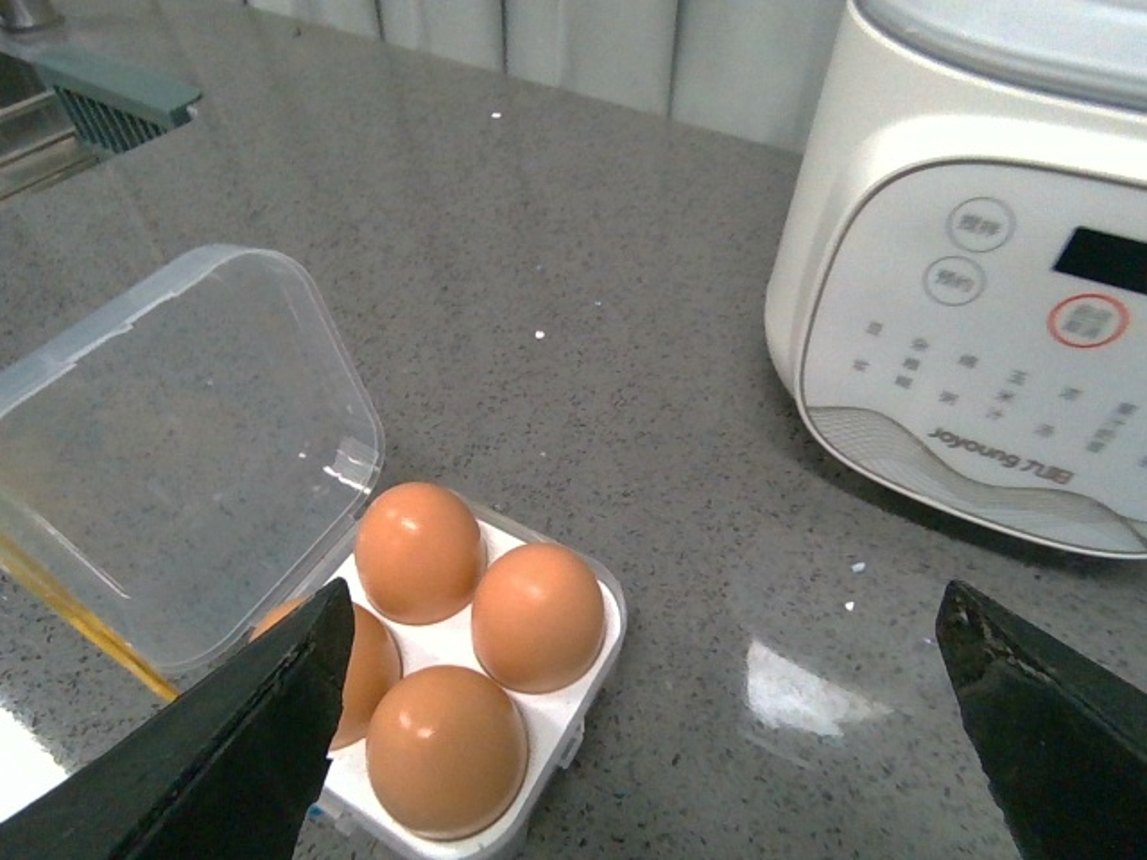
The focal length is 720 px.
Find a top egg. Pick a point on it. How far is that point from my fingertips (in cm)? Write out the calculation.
Where the fingertips would meet: pixel (631, 599), depth ≈ 10.0 cm
Top egg: pixel (420, 550), depth ≈ 22.5 cm
Forward = object depth - fingertip depth = 22.5 - 10.0 = 12.5 cm
Right of the fingertips ≈ -5.7 cm
Down from the fingertips ≈ 1.3 cm
Straight-line distance = √(forward² + right² + down²) = √(12.5² + (-5.7)² + 1.3²) = 13.8 cm
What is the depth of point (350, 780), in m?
0.20
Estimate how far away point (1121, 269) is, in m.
0.18
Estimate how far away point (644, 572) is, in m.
0.28
